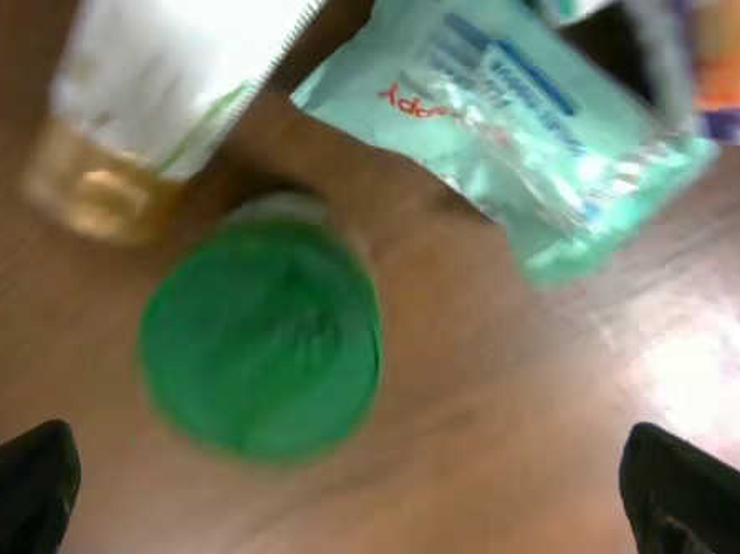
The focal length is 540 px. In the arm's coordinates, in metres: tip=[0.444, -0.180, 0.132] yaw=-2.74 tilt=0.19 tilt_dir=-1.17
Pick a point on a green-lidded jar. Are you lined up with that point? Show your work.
Green-lidded jar: pixel (260, 321)
Spot straight below the gripper: (343, 351)
Error right in the picture ≈ -0.021 m
Error up in the picture ≈ 0.008 m
Picture right, in the arm's axes = (cos(yaw), sin(yaw)) = (cos(-2.74), sin(-2.74)) = (-0.920, -0.391)
Picture up, in the arm's axes = (-sin(yaw), cos(yaw)) = (0.391, -0.920)
Move = error right × picture right + error up × picture up = -0.021 × (-0.920, -0.391) + 0.008 × (0.391, -0.920) = (0.022, 0.001) m
Target = tip + move = (0.444, -0.180) + (0.022, 0.001) = (0.466, -0.179) m
Length of the move = √(0.022² + 0.001²) = 0.022 m
Lined up (within 0.02 m)? 0.022 ≥ 0.02, so no
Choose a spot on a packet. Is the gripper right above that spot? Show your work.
Packet: pixel (456, 85)
Spot straight below the gripper: (343, 351)
Error right in the picture ≈ 0.033 m
Error up in the picture ≈ 0.068 m
Picture right, in the arm's axes = (cos(yaw), sin(yaw)) = (cos(-2.74), sin(-2.74)) = (-0.920, -0.391)
Picture up, in the arm's axes = (-sin(yaw), cos(yaw)) = (0.391, -0.920)
Move = error right × picture right + error up × picture up = 0.033 × (-0.920, -0.391) + 0.068 × (0.391, -0.920) = (-0.004, -0.075) m
Target = tip + move = (0.444, -0.180) + (-0.004, -0.075) = (0.440, -0.255) m
Length of the move = √((-0.004)² + (-0.075)²) = 0.075 m
Lined up (within 0.02 m)? 0.075 ≥ 0.02, so no
